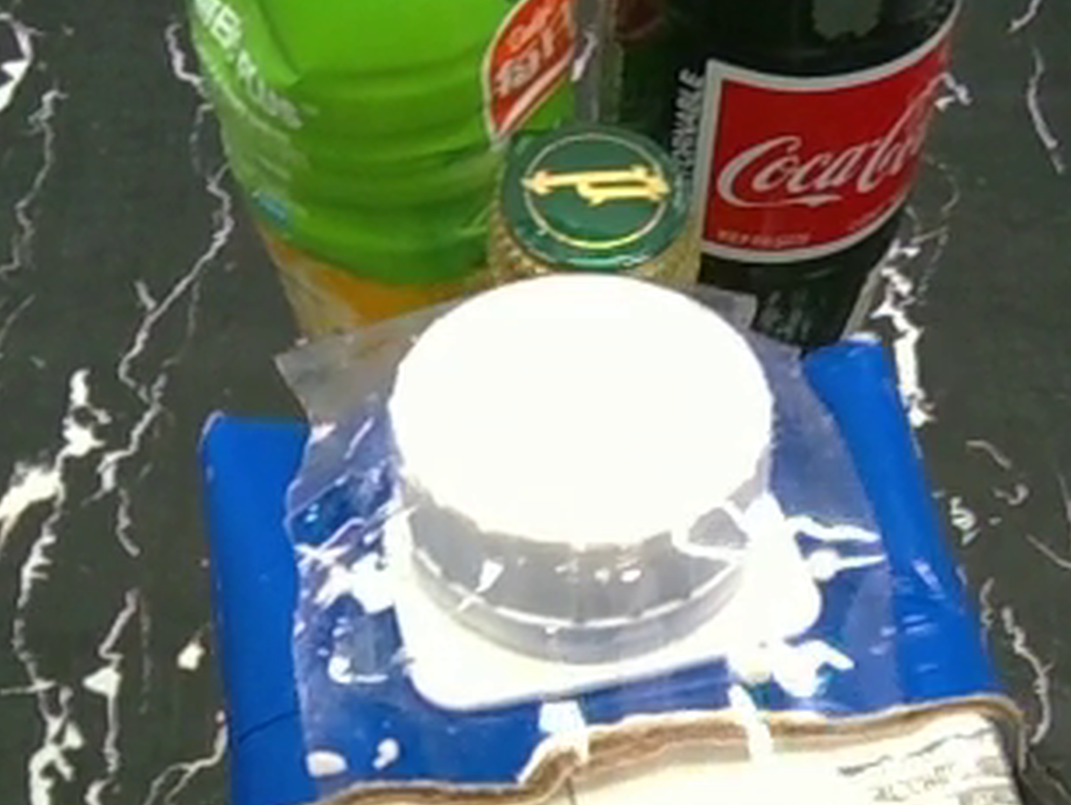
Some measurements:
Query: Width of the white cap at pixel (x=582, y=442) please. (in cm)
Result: 2.7 centimeters
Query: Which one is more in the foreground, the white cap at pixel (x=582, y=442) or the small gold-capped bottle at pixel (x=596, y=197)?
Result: the white cap
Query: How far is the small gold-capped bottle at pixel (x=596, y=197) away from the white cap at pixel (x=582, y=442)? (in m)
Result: 0.089 meters
